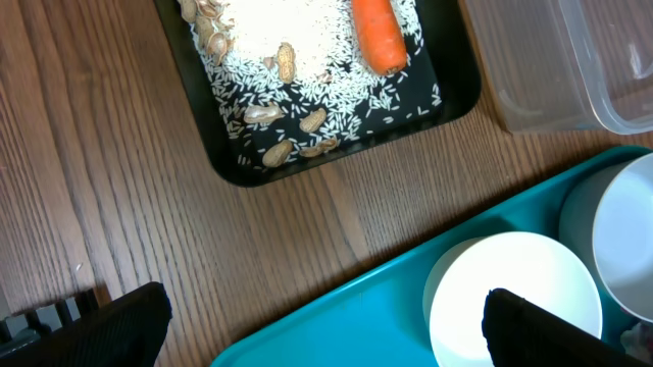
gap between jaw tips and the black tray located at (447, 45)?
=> Roughly 21.6 cm.
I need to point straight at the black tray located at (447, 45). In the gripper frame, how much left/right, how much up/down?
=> Right by 8.7 cm, then up by 5.7 cm.
